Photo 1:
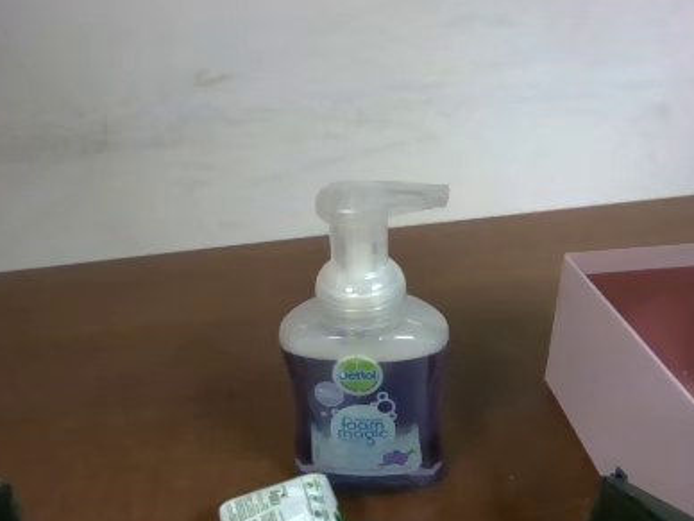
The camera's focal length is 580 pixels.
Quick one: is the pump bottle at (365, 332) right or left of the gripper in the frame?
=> right
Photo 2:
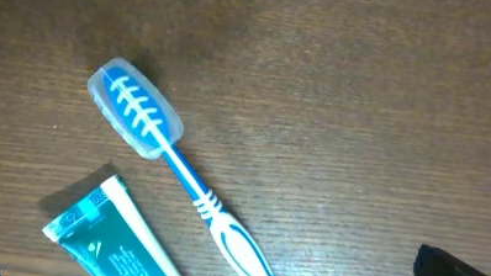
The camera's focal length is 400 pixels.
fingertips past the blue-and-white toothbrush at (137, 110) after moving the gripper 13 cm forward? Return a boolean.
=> true
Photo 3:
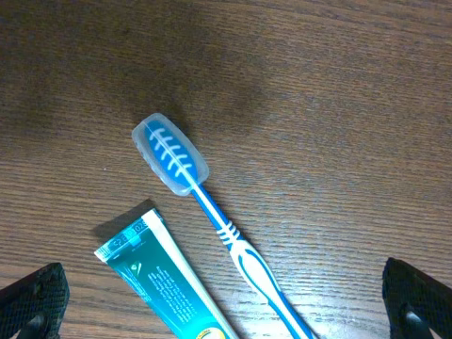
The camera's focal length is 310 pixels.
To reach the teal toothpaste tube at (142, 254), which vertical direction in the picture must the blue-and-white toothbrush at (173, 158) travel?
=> down
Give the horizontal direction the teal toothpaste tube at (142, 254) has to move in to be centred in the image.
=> right
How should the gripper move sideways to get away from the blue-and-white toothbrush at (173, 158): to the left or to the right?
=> right
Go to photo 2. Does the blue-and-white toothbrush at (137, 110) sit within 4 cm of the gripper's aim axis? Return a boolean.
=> true
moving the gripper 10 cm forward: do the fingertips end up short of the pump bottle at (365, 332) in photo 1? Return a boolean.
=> true
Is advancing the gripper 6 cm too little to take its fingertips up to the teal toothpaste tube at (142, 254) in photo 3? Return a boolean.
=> false
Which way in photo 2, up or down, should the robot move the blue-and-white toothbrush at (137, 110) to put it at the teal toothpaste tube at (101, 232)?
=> down
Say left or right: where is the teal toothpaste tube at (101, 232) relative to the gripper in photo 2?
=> left
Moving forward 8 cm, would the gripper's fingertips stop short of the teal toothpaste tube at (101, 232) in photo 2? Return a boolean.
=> false
